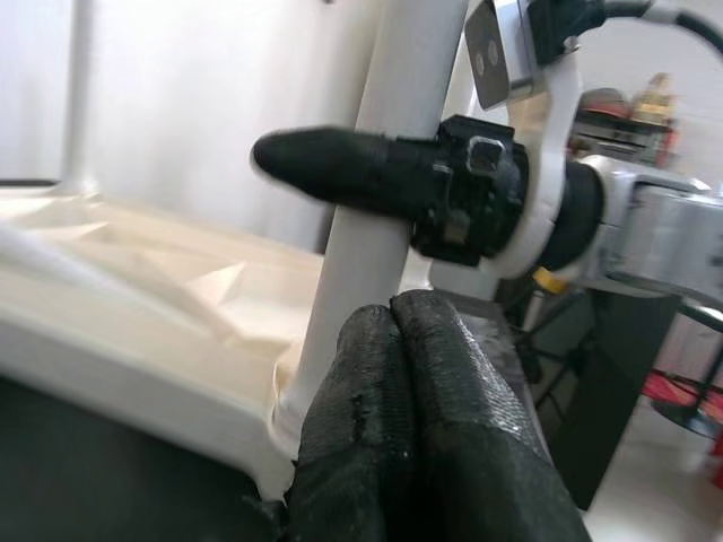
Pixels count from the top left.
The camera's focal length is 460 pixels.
Which of these is closer to the viewer: the surface at column 423, row 372 or the leg at column 377, row 226?
Answer: the surface at column 423, row 372
in the picture how much farther away the surface at column 592, row 272 is than the surface at column 325, row 498
Answer: ~15.4 cm
Tell which is farther away: the surface at column 425, row 315 or the surface at column 428, row 81.
Answer: the surface at column 428, row 81
So which is further, the surface at column 588, row 162 or the surface at column 428, row 38?
Answer: the surface at column 588, row 162
What is the true 3D distance from the leg at column 377, row 226 to the surface at column 592, row 272?
Answer: ~10.3 cm
